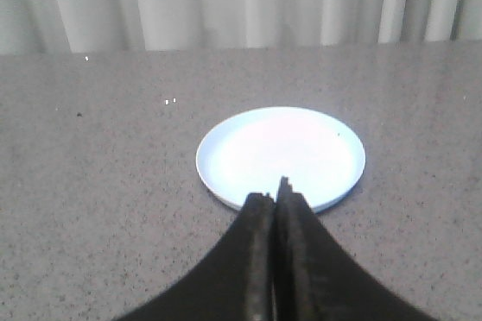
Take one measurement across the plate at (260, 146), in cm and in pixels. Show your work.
Physical span ≈ 18.4 cm
Edge pixels: (196, 156), (364, 161)
Span in the image = √((364 - 196)² + (161 - 156)²) = 168 px
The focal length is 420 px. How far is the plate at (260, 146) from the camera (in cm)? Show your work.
Depth = focal length × physical span / span in the image = 420 × 18.4 / 168 = 46.0 cm
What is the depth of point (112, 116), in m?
0.576
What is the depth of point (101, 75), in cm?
67.7
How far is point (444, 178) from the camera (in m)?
0.453
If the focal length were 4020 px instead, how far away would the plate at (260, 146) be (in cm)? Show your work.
Depth = focal length × physical span / span in the image = 4020 × 18.4 / 168 = 440.3 cm
